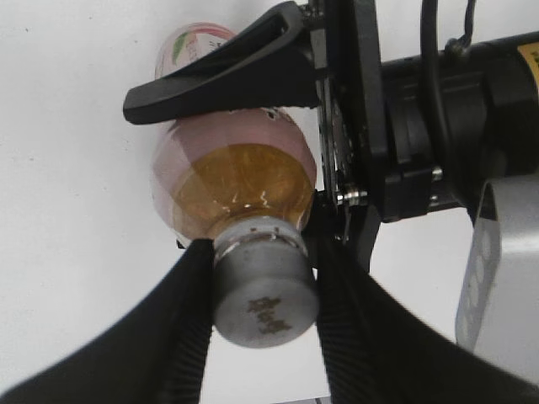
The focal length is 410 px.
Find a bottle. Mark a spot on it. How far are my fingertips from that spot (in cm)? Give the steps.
Where the fingertips would meet: pixel (267, 273), depth ~ 12.1 cm
Bottle: pixel (234, 172), depth ~ 13.2 cm
Forward = object depth - fingertip depth = 13.2 - 12.1 = 1.1 cm
Right of the fingertips ~ -1.1 cm
Down from the fingertips ~ -3.0 cm
Straight-line distance = sqrt(forward**2 + right**2 + down**2) = sqrt(1.1**2 + (-1.1)**2 + (-3.0)**2) = 3.4 cm
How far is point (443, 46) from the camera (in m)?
0.327
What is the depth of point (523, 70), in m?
0.147
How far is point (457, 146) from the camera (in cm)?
14.2
